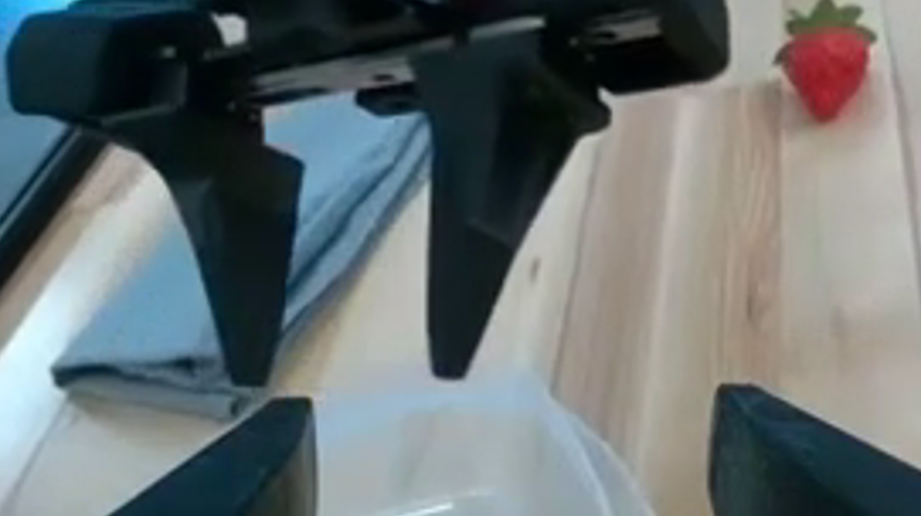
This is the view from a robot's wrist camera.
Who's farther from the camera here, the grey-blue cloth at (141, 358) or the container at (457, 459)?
The grey-blue cloth is further away.
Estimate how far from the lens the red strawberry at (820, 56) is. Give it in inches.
17.1 inches from the camera.
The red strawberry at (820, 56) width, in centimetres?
It measures about 3.5 centimetres.
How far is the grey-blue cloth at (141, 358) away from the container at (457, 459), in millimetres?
Close to 149 millimetres.
